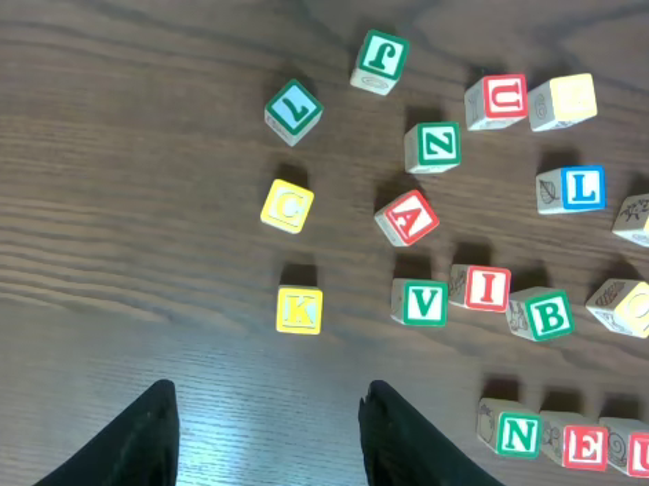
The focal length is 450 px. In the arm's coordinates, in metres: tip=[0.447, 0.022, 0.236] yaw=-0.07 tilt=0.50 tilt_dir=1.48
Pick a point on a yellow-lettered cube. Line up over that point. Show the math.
Yellow-lettered cube: at (288, 200)
Going straight down, the gripper lands at: (259, 308)
Gap right in the picture ≈ 0.019 m
Gap up in the picture ≈ 0.076 m
Picture right, in the arm's axes = (cos(yaw), sin(yaw)) = (cos(-0.07), sin(-0.07)) = (0.998, -0.070)
Picture up, in the arm's axes = (-sin(yaw), cos(yaw)) = (0.070, 0.998)
Move = gap right · picture right + gap up · picture up = 0.019 · (0.998, -0.070) + 0.076 · (0.070, 0.998) = (0.024, 0.075) m
Goal = tip + move = (0.447, 0.022) + (0.024, 0.075) = (0.471, 0.097) m
Distance to move = √(0.024² + 0.075²) = 0.079 m
Lined up already (within 0.02 m)? 0.079 ≥ 0.02, so no
